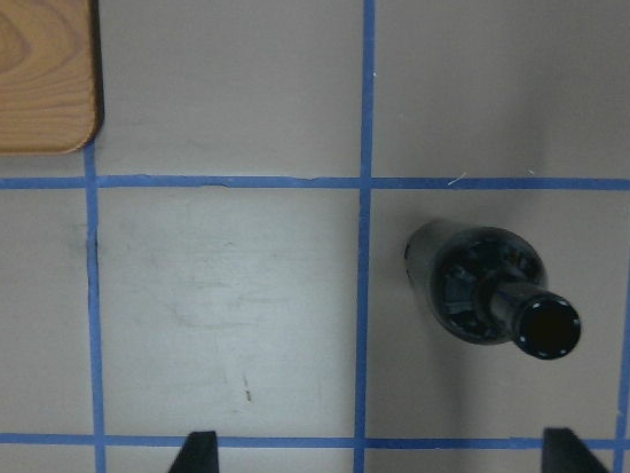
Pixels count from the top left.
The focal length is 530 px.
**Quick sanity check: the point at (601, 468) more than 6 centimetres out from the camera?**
Yes.

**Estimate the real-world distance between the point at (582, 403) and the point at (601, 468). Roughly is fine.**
Around 41 centimetres.

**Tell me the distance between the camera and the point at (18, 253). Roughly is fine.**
Approximately 48 centimetres.

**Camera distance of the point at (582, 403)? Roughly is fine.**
It's 47 centimetres away.

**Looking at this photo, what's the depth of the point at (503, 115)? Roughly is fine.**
I'd estimate 45 centimetres.

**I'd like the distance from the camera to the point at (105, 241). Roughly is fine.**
48 centimetres.

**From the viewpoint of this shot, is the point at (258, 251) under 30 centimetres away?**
No.

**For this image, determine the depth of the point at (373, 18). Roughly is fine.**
It's 45 centimetres away.

